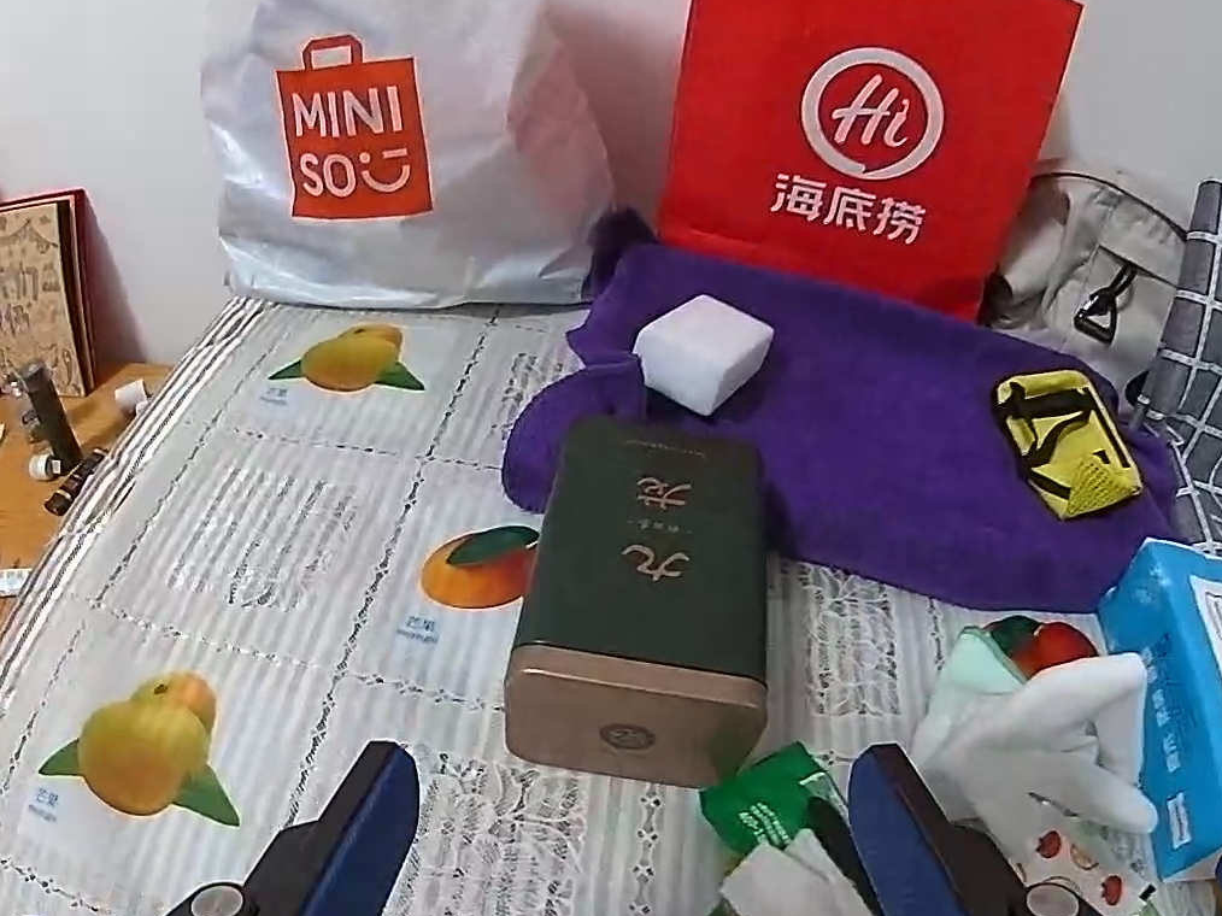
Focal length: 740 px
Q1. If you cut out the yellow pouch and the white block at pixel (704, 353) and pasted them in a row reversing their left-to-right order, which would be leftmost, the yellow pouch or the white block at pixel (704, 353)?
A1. The yellow pouch.

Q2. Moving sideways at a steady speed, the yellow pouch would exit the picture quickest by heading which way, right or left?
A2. Right.

